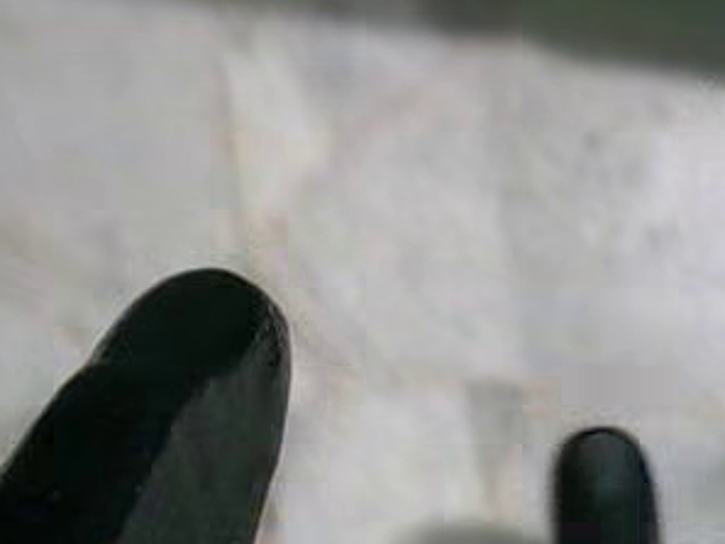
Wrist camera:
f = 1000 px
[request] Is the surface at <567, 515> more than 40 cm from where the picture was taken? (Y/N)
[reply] Y.
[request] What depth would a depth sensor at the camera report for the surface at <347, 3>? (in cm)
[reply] 73.4
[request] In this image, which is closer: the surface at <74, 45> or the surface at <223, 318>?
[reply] surface at <223, 318>
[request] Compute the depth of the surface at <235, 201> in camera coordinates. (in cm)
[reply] 74.0
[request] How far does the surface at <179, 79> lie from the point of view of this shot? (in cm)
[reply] 75.8
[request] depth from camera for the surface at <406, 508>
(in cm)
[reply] 70.3
